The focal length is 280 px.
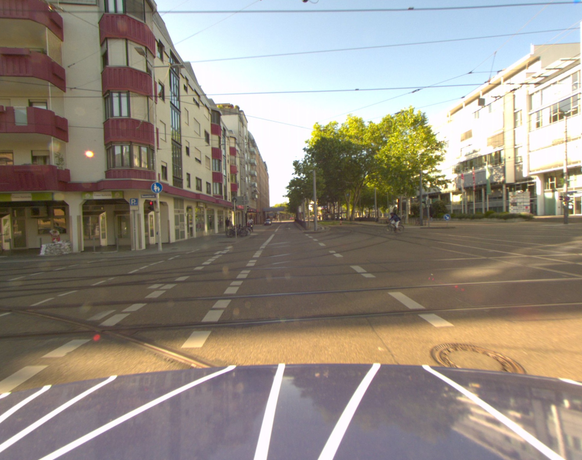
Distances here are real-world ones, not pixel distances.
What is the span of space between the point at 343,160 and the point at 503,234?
3511cm

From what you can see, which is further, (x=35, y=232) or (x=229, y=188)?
(x=229, y=188)

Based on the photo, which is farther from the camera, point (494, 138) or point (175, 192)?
point (494, 138)

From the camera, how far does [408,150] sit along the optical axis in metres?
35.2

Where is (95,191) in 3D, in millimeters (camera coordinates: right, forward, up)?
(-10649, 14837, 2090)

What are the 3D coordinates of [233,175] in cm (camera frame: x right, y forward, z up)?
(-898, 4289, 848)

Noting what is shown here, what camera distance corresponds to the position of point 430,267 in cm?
830

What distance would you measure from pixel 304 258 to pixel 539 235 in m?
14.8

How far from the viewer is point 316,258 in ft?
35.8

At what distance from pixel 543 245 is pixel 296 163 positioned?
2745 centimetres

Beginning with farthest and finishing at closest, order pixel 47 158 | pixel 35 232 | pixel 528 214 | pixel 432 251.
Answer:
pixel 528 214, pixel 35 232, pixel 47 158, pixel 432 251

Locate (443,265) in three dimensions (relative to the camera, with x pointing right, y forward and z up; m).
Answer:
(4.56, 8.65, -1.07)

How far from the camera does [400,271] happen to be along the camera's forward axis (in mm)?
7999

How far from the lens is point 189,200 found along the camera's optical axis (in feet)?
78.0

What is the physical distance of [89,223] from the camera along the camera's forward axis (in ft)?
61.3

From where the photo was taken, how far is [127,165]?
15002mm

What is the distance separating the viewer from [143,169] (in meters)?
15.3

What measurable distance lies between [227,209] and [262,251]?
2640 cm

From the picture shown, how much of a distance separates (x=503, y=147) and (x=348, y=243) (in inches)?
2083

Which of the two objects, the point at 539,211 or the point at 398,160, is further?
the point at 539,211

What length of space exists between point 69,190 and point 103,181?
2.31 metres

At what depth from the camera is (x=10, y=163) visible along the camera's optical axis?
14756 mm

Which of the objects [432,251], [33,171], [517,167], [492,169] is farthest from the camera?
[517,167]
